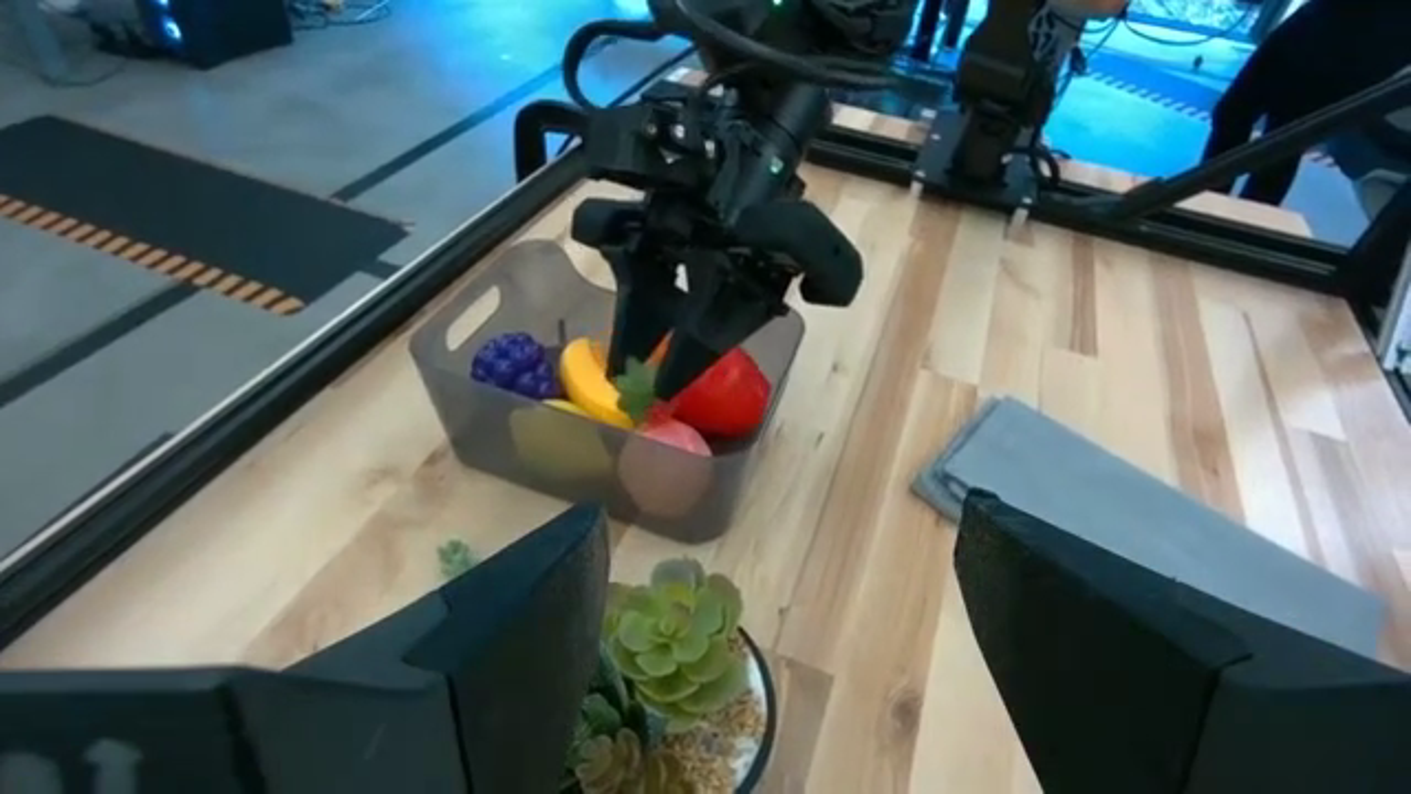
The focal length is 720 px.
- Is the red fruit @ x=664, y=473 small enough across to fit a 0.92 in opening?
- no
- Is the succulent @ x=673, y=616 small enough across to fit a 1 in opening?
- no
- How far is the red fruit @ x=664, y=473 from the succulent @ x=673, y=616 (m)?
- around 0.094 m
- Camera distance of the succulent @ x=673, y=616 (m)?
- around 0.285 m
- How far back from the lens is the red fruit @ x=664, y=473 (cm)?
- around 36.4 cm
